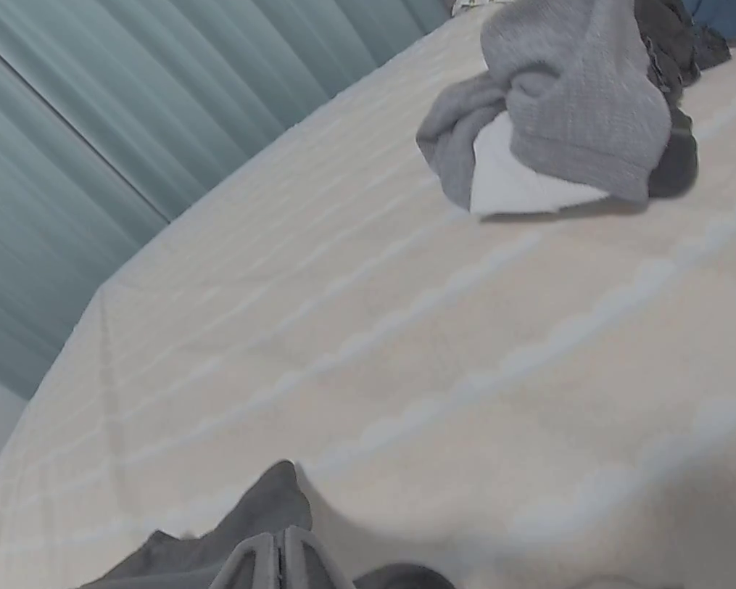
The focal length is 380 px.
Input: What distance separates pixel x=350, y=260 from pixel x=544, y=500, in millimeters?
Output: Close to 248 mm.
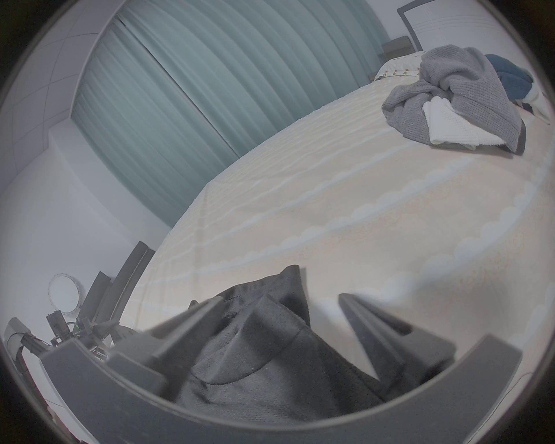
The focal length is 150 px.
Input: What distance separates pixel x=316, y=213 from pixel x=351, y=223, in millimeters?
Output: Close to 46 mm.
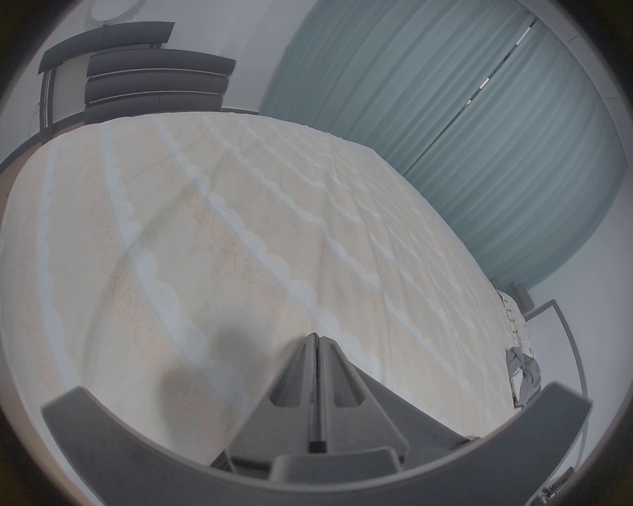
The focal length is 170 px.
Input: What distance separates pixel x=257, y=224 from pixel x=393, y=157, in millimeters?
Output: Close to 1468 mm.
